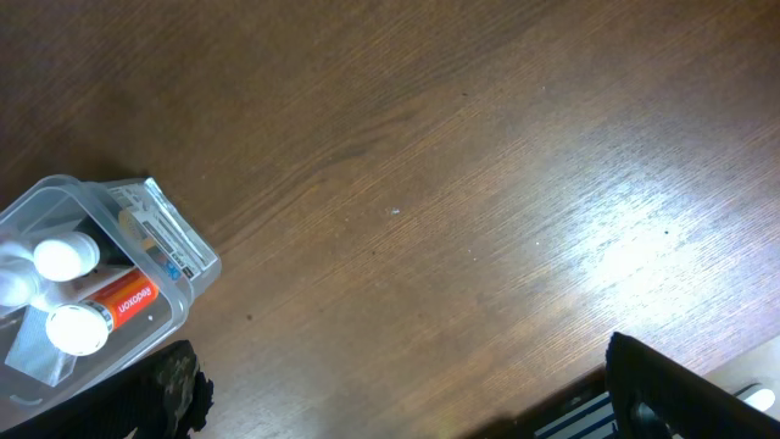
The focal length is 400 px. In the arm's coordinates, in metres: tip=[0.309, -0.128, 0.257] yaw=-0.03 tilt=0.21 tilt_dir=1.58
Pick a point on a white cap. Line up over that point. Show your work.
White cap: pixel (66, 256)
Going straight down, the gripper lands at: (391, 192)
Error right in the picture ≈ -0.208 m
Error up in the picture ≈ -0.024 m
Picture right, in the arm's axes = (cos(yaw), sin(yaw)) = (cos(-0.03), sin(-0.03)) = (1.000, -0.030)
Picture up, in the arm's axes = (-sin(yaw), cos(yaw)) = (0.030, 1.000)
Move = error right * picture right + error up * picture up = -0.208 * (1.000, -0.030) + (-0.024) * (0.030, 1.000) = (-0.209, -0.018) m
Goal = tip + move = (0.309, -0.128) + (-0.209, -0.018) = (0.100, -0.146) m
Length of the move = sqrt((-0.209)^2 + (-0.018)^2) = 0.210 m
Lined up before the move (within 0.02 m)? 0.210 >= 0.02, so no
